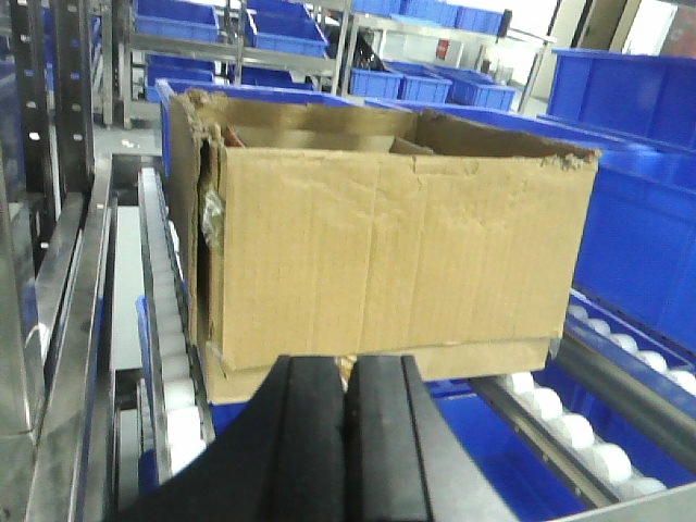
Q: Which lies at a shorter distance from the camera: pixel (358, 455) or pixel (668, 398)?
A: Pixel (358, 455)
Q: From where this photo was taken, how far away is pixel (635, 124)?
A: 45.4 in
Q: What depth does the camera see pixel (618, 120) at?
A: 47.1 in
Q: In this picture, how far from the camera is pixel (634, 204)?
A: 24.8 in
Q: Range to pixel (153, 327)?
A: 19.0 in
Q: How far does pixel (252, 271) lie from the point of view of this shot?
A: 13.4 in
